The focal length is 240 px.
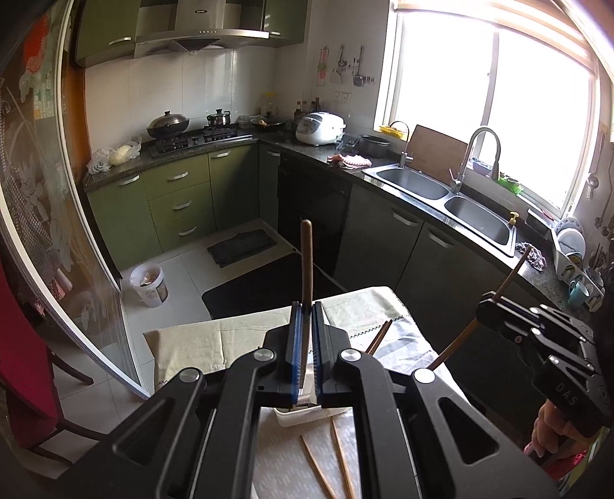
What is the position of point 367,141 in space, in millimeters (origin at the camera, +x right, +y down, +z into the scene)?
(396, -691, 1339)

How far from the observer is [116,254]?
1282 millimetres

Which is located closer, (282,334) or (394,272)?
(282,334)

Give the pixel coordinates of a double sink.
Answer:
(441, 195)

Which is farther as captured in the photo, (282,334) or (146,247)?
(146,247)

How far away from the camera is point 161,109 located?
1370 mm

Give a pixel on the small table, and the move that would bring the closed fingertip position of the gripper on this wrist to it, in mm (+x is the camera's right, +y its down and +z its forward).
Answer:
(200, 352), offset (-219, 177, 298)

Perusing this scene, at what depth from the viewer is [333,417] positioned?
1.153ft

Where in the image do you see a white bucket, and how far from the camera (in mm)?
[150, 286], 1180 mm

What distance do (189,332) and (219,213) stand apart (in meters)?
1.419

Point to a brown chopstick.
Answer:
(306,264)

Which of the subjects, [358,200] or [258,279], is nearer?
[358,200]

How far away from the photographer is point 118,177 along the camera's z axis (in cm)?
104.9

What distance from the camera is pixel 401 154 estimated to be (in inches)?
48.58

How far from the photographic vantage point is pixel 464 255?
0.762m

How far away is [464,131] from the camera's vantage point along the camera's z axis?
1.052m

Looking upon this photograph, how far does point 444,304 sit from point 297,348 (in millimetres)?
1051

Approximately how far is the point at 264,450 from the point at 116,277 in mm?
1617

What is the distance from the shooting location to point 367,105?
54.97 inches

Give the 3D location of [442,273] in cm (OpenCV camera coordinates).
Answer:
(57.8, 9.2, 86.9)

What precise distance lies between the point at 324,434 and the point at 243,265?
144.5 cm

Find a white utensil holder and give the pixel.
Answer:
(307, 416)
